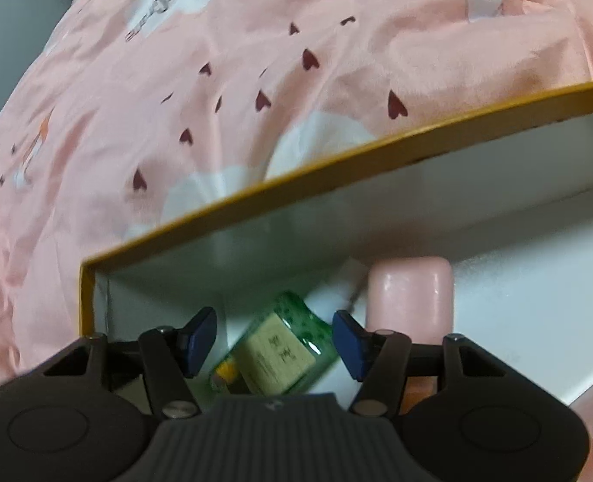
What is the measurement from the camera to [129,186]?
0.653 ft

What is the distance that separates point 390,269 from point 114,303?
13.4 cm

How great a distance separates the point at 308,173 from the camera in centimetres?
8.9

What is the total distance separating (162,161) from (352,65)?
134mm

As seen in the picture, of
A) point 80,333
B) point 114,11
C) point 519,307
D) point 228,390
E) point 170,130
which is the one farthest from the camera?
point 114,11

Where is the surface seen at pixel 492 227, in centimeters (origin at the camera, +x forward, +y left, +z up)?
(15.6, -10.9, 0.7)

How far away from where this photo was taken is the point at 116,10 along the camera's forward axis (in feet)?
1.067

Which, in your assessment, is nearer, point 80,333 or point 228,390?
point 80,333

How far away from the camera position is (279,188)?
0.094m

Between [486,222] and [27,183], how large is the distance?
0.454 metres

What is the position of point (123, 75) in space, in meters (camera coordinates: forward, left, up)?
(0.302, 0.200, 0.195)

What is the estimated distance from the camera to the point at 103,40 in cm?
34.2

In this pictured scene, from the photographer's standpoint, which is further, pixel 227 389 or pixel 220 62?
pixel 220 62

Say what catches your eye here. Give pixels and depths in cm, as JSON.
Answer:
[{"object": "box", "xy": [324, 163], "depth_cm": 8.6}, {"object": "pink rounded bar", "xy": [410, 298], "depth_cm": 13.5}, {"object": "green bottle", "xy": [281, 345], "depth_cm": 16.8}]

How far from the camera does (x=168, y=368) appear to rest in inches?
2.78

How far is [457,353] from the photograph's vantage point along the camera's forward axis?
7.8 centimetres

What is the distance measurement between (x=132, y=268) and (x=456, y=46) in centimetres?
19.9

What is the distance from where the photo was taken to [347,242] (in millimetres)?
150
